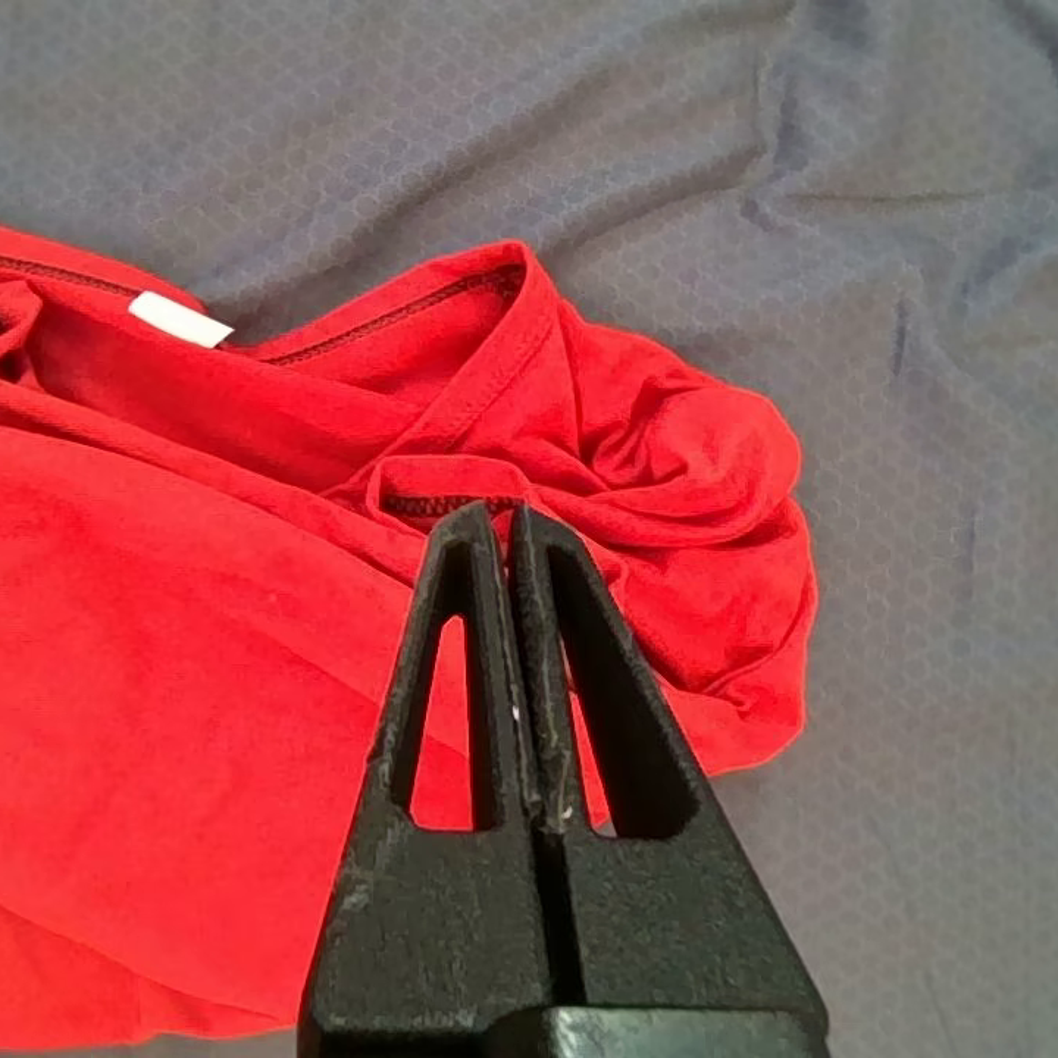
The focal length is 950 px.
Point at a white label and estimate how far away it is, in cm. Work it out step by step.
Position in the image: (180, 318)
Endpoints: (132, 300), (222, 340)
Size in the image = sqrt((222 - 132)^2 + (340 - 300)^2) = 98 px
Real size: about 3.0 cm
Depth = focal length * real size / size in the image = 950 * 3.0 / 98 = 29.1 cm
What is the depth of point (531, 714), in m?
0.095
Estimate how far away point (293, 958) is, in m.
0.278
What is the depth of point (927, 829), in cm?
31.4
